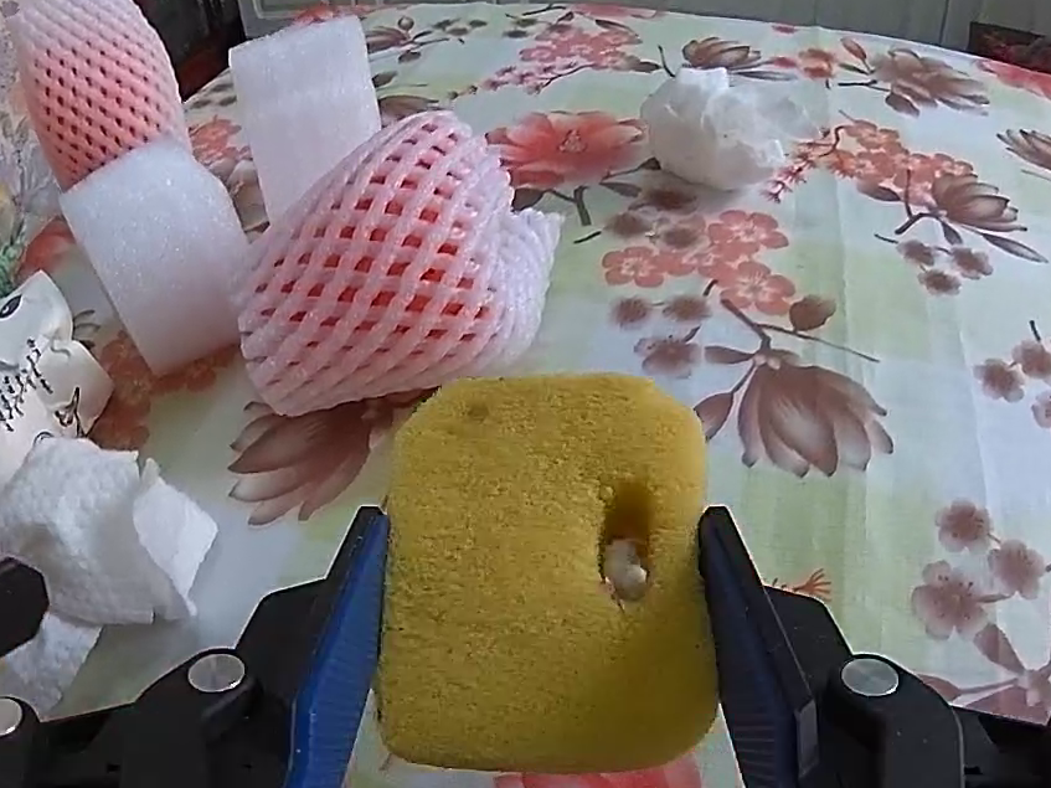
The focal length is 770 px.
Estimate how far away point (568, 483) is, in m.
0.120
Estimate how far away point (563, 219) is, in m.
0.302
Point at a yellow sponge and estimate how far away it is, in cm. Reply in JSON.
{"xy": [525, 650], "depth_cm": 10.4}
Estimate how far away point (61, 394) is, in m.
0.216
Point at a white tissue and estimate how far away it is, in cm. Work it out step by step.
Position in the image: (719, 135)
Edges: (650, 95), (778, 168)
Size in the image = √((778 - 650)² + (168 - 95)²) = 147 px
Physical size ≈ 5.9 cm
Distance from the camera = focal length · physical size / size in the image = 770 · 5.9 / 147 = 30.9 cm
